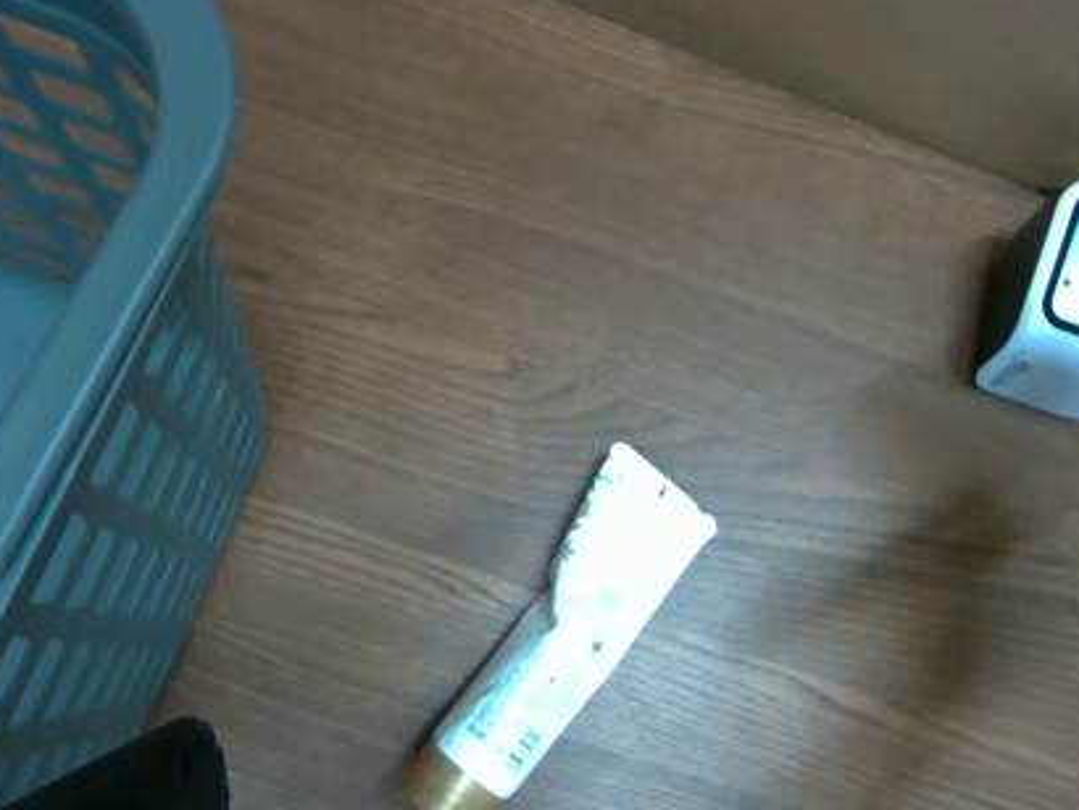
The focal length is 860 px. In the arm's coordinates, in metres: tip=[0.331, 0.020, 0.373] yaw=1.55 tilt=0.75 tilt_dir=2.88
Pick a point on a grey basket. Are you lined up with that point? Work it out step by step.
Grey basket: at (38, 398)
Going straight down, the gripper lands at: (506, 713)
Error right in the picture ≈ -0.122 m
Error up in the picture ≈ 0.071 m
Picture right, in the arm's axes = (cos(yaw), sin(yaw)) = (cos(1.55), sin(1.55)) = (0.021, 1.000)
Picture up, in the arm's axes = (-sin(yaw), cos(yaw)) = (-1.000, 0.021)
Move = error right * picture right + error up * picture up = -0.122 * (0.021, 1.000) + 0.071 * (-1.000, 0.021) = (-0.074, -0.121) m
Goal = tip + move = (0.331, 0.020) + (-0.074, -0.121) = (0.257, -0.101) m
Length of the move = sqrt((-0.074)^2 + (-0.121)^2) = 0.142 m
Lined up (within 0.02 m)? 0.142 >= 0.02, so no
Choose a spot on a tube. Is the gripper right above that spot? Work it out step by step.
Tube: at (640, 532)
Going straight down, the gripper lands at: (506, 713)
Error right in the picture ≈ 0.067 m
Error up in the picture ≈ 0.094 m
Picture right, in the arm's axes = (cos(yaw), sin(yaw)) = (cos(1.55), sin(1.55)) = (0.021, 1.000)
Picture up, in the arm's axes = (-sin(yaw), cos(yaw)) = (-1.000, 0.021)
Move = error right * picture right + error up * picture up = 0.067 * (0.021, 1.000) + 0.094 * (-1.000, 0.021) = (-0.093, 0.069) m
Goal = tip + move = (0.331, 0.020) + (-0.093, 0.069) = (0.238, 0.089) m
Length of the move = sqrt((-0.093)^2 + 0.069^2) = 0.116 m
Lined up (within 0.02 m)? 0.116 >= 0.02, so no
